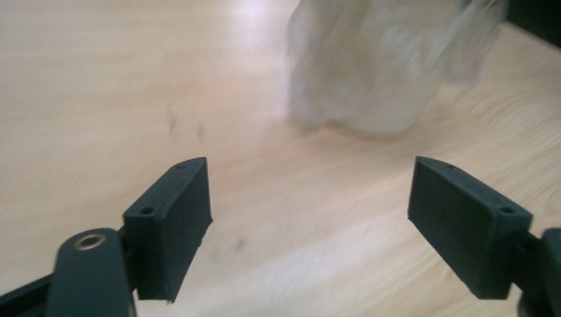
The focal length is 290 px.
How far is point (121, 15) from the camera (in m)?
0.330
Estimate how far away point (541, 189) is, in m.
0.249
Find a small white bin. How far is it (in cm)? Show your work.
Position in the image: (389, 112)
Edges: (291, 68), (479, 68)
Size in the image = 479 - 291 = 188 px
Actual size ≈ 14.7 cm
Distance from the camera = focal length * actual size / size in the image = 290 * 14.7 / 188 = 22.7 cm
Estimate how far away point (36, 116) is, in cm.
21.0
